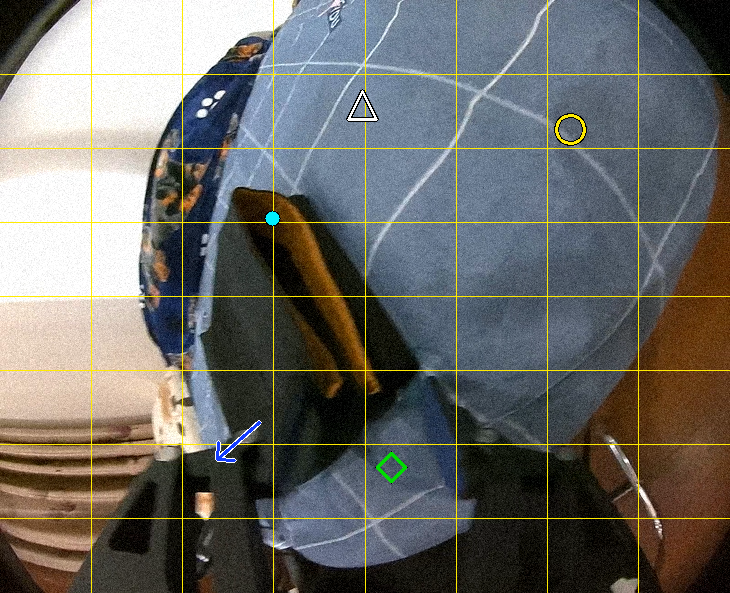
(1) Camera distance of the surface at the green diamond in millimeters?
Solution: 157 mm
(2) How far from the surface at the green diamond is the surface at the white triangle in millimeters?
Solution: 243 mm
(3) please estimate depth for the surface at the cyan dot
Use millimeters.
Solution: 191 mm
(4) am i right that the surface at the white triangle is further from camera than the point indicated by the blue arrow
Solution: yes
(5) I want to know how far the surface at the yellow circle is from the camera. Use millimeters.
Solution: 68 mm
